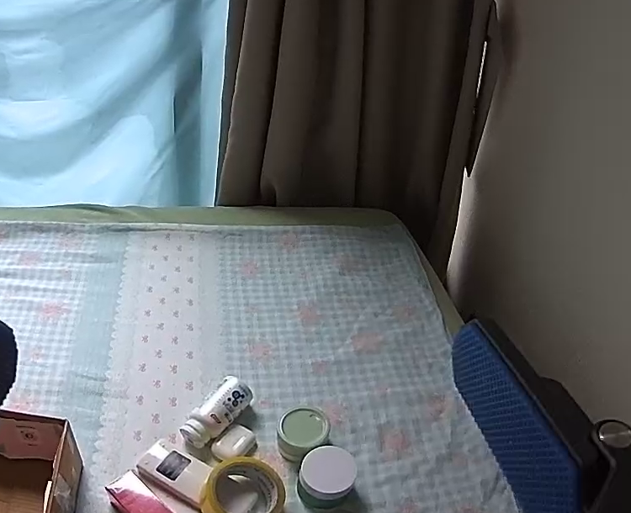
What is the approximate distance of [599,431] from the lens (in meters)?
0.085

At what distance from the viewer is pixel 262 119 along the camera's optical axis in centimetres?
105.0

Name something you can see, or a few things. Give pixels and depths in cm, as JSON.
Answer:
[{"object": "bed", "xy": [315, 290], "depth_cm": 92.5}]

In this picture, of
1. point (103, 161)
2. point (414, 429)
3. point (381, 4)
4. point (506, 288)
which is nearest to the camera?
point (414, 429)

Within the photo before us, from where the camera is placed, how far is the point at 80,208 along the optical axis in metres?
1.036

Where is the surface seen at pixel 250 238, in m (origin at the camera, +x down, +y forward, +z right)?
(-0.036, 1.023, -0.130)

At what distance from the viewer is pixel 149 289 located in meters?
0.873

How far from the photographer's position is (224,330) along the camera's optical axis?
0.823 meters

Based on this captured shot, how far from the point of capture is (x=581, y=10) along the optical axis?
27.87 inches

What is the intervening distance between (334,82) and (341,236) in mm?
319

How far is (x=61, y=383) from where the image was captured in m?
0.680

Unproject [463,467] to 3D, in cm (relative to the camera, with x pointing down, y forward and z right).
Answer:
(29.1, 64.4, 20.8)

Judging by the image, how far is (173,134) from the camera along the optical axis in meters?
1.219

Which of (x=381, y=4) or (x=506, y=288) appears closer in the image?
(x=381, y=4)

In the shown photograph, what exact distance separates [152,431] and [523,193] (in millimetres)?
790

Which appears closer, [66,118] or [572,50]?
[572,50]

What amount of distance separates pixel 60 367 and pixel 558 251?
2.810 ft

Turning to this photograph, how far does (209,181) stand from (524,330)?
85.2 cm
